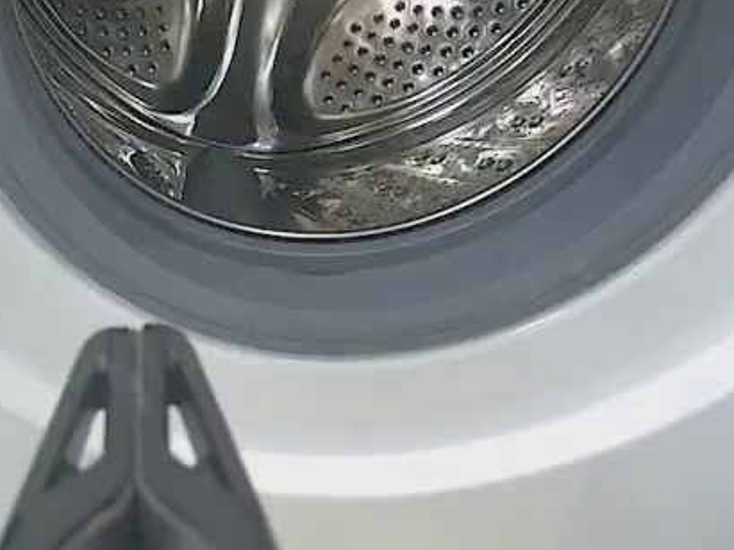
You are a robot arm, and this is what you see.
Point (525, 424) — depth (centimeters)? about 46.8 cm
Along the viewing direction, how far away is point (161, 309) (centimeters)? about 40.1 cm
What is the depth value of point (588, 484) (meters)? about 0.473 m
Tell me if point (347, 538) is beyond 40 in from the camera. no
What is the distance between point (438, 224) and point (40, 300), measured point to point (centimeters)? about 21.3 cm
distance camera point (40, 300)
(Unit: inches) about 15.6 in
